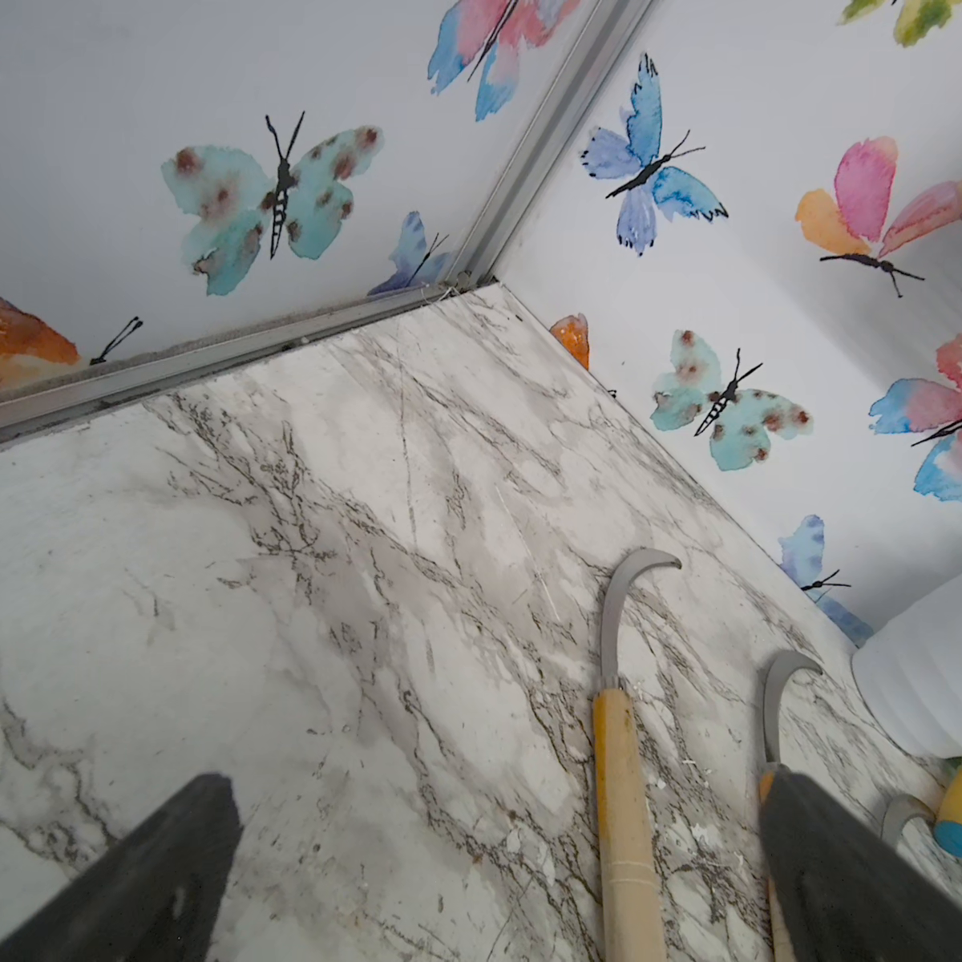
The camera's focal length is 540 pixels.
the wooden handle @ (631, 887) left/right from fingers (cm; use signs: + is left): -5.7
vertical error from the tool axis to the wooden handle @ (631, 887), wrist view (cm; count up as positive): -14.9
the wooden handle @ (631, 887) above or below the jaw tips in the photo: below
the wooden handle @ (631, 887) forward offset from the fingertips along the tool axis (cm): 6.7
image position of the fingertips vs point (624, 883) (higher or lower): higher
